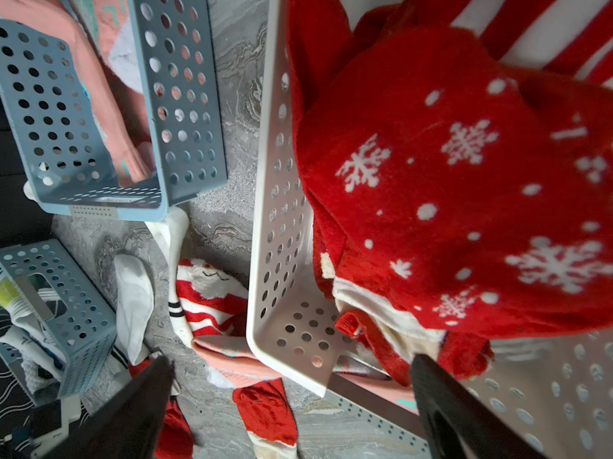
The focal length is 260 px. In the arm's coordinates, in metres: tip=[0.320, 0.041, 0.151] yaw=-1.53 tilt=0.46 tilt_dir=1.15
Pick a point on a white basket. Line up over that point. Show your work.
White basket: pixel (580, 423)
Spot straight below the gripper: (347, 278)
Gap right in the picture ≈ 0.132 m
Gap up in the picture ≈ -0.064 m
Picture right, in the arm's axes = (cos(yaw), sin(yaw)) = (cos(-1.53), sin(-1.53)) = (0.041, -0.999)
Picture up, in the arm's axes = (-sin(yaw), cos(yaw)) = (0.999, 0.041)
Move = gap right × picture right + gap up × picture up = 0.132 × (0.041, -0.999) + (-0.064) × (0.999, 0.041) = (-0.059, -0.134) m
Target = tip + move = (0.320, 0.041) + (-0.059, -0.134) = (0.261, -0.093) m
Distance to move = √((-0.059)² + (-0.134)²) = 0.146 m
Already lined up (within 0.02 m)? 0.146 ≥ 0.02, so no
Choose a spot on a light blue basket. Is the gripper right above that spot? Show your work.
Light blue basket: pixel (66, 161)
Spot straight below the gripper: (347, 278)
Gap right in the picture ≈ -0.335 m
Gap up in the picture ≈ 0.062 m
Picture right, in the arm's axes = (cos(yaw), sin(yaw)) = (cos(-1.53), sin(-1.53)) = (0.041, -0.999)
Picture up, in the arm's axes = (-sin(yaw), cos(yaw)) = (0.999, 0.041)
Move = gap right × picture right + gap up × picture up = -0.335 × (0.041, -0.999) + 0.062 × (0.999, 0.041) = (0.048, 0.337) m
Target = tip + move = (0.320, 0.041) + (0.048, 0.337) = (0.368, 0.378) m
Distance to move = √(0.048² + 0.337²) = 0.340 m
Lined up (within 0.02 m)? 0.340 ≥ 0.02, so no
